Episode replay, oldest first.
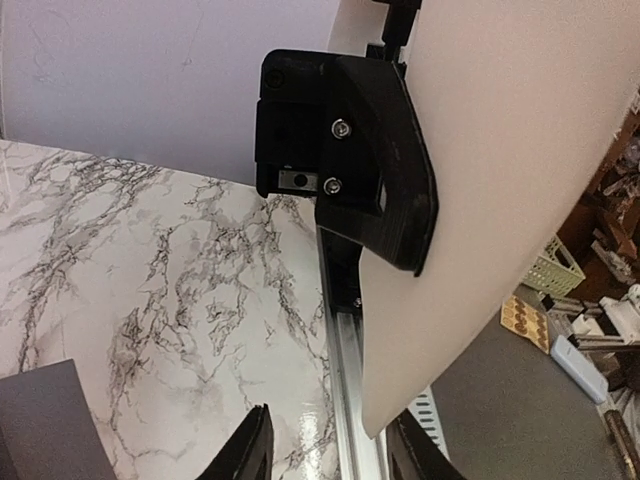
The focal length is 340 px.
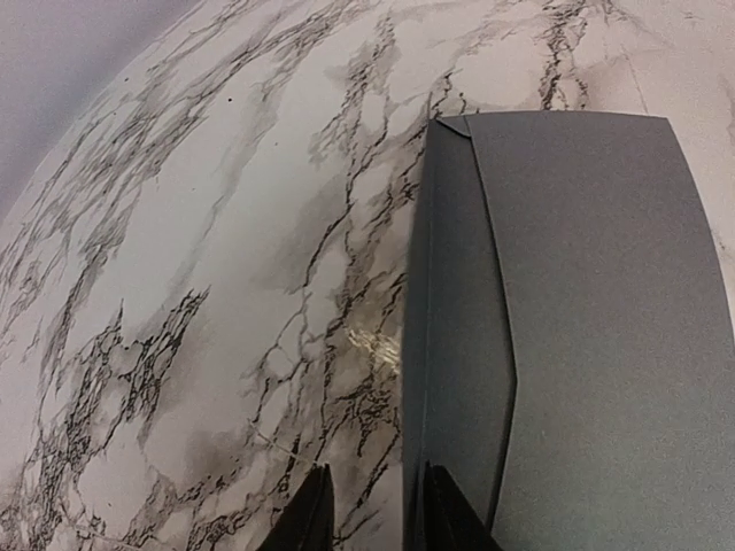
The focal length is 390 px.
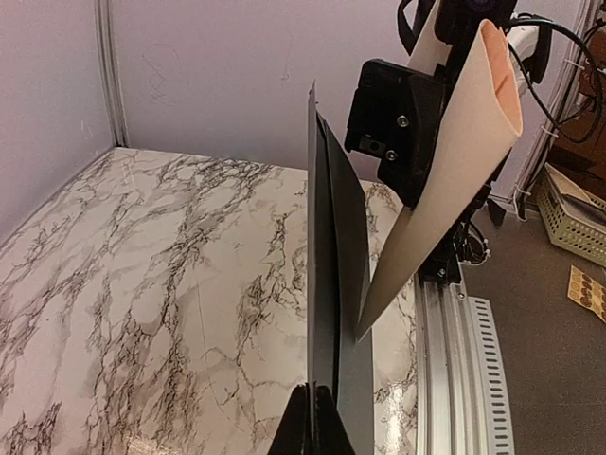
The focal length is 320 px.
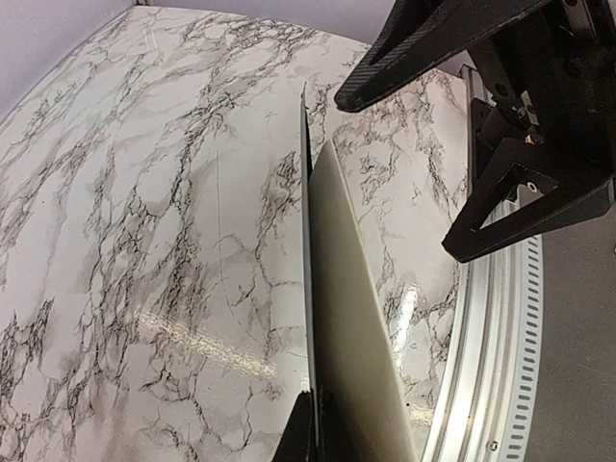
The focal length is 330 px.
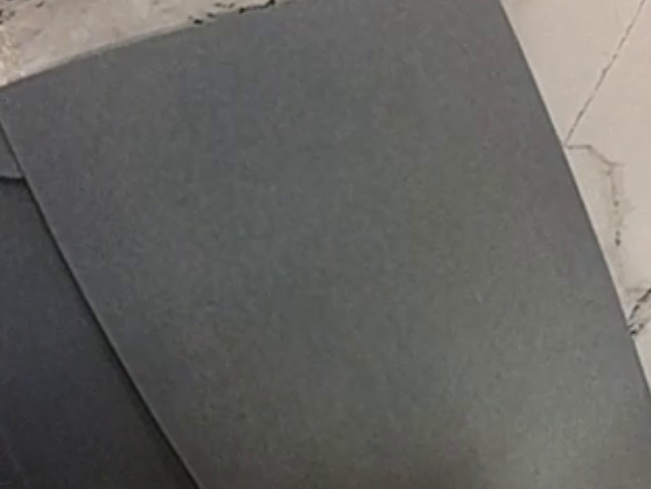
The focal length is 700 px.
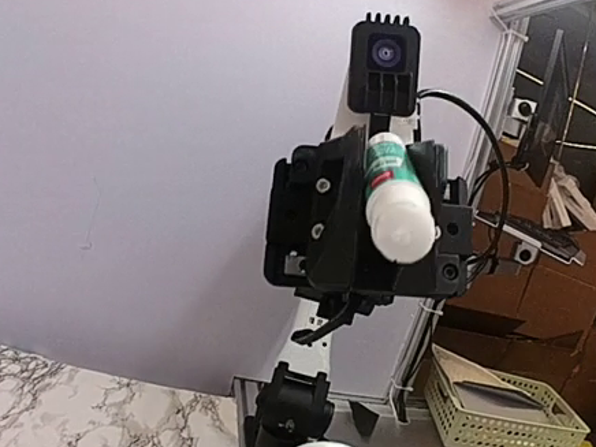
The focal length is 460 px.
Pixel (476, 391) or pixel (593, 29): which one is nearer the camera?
Pixel (476, 391)

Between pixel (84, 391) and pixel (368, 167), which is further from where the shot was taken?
Pixel (84, 391)

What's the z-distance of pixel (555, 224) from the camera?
2209 millimetres

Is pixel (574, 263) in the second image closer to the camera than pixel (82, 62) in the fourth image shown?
Yes

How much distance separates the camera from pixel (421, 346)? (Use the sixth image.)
768 millimetres

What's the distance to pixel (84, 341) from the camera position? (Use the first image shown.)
263 millimetres

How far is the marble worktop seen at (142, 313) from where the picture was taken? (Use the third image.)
357 millimetres

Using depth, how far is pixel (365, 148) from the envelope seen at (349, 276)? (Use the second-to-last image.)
22 millimetres

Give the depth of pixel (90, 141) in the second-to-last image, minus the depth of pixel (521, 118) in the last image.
-597 millimetres

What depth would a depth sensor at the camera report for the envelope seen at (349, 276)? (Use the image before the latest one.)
110 millimetres

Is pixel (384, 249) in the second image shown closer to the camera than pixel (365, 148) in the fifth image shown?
No

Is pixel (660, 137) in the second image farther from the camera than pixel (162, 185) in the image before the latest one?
Yes

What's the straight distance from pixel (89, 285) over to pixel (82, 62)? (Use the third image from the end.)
426 millimetres

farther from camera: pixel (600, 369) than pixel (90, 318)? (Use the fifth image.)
Yes

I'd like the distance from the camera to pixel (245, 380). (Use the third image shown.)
313 millimetres

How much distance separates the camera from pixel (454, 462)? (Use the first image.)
295 millimetres

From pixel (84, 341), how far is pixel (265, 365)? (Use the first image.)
187 millimetres

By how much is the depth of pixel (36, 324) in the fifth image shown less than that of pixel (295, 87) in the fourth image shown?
320 millimetres

